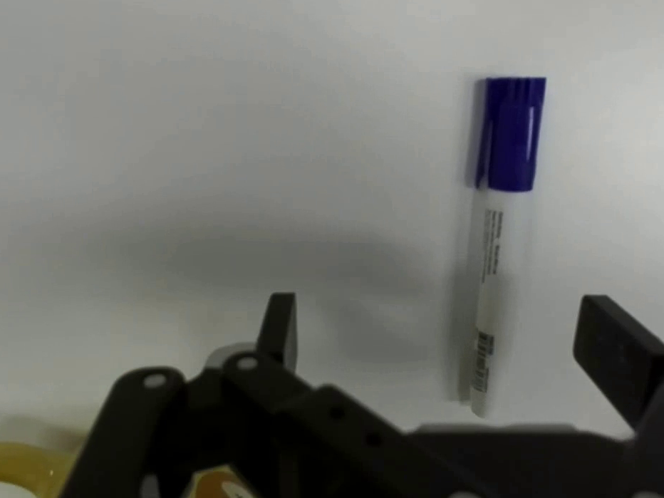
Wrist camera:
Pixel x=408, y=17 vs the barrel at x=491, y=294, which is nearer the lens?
pixel x=408, y=17
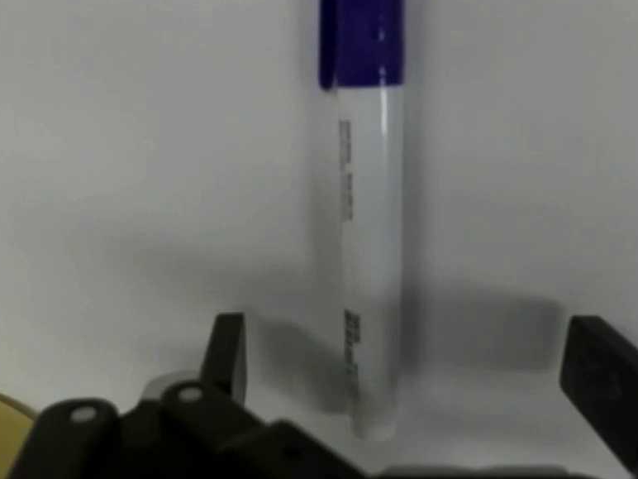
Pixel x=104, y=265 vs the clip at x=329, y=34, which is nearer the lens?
the clip at x=329, y=34
